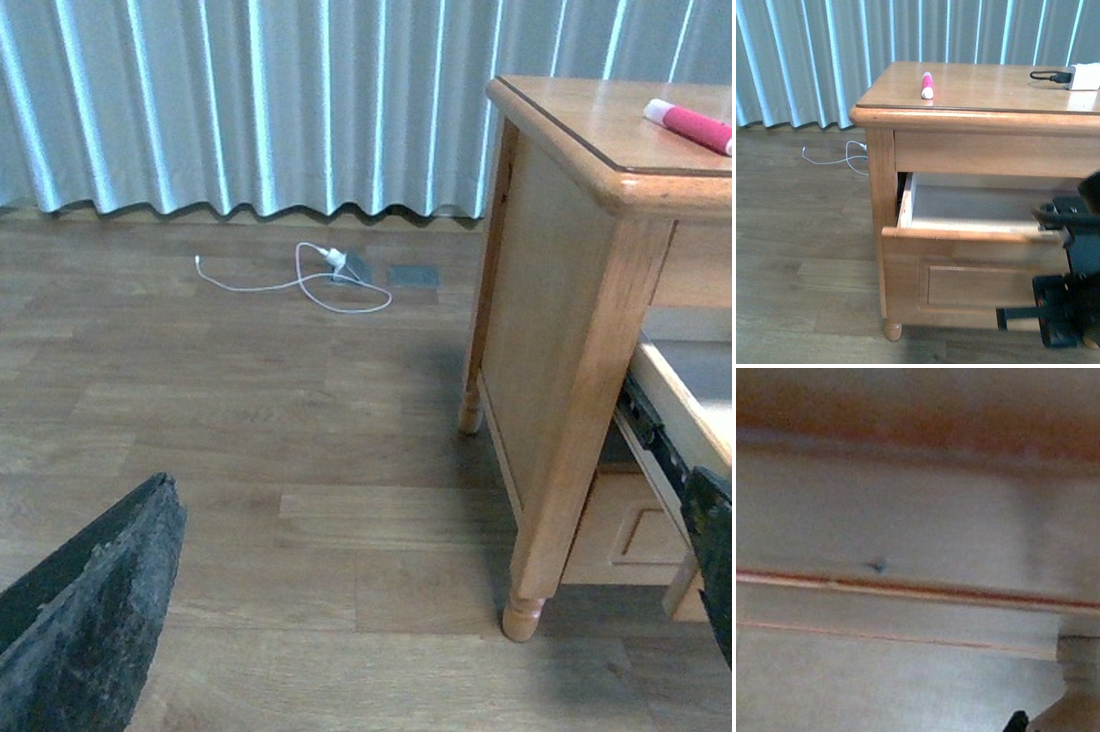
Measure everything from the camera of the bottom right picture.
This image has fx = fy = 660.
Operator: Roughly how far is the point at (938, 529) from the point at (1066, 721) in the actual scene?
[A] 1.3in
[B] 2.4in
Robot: A
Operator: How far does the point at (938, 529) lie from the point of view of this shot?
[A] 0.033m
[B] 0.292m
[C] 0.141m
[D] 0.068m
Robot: D
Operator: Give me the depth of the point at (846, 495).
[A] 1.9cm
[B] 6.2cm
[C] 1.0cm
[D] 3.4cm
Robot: B
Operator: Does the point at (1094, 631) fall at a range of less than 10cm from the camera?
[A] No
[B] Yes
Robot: B
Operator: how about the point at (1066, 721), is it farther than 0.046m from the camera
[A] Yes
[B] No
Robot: A
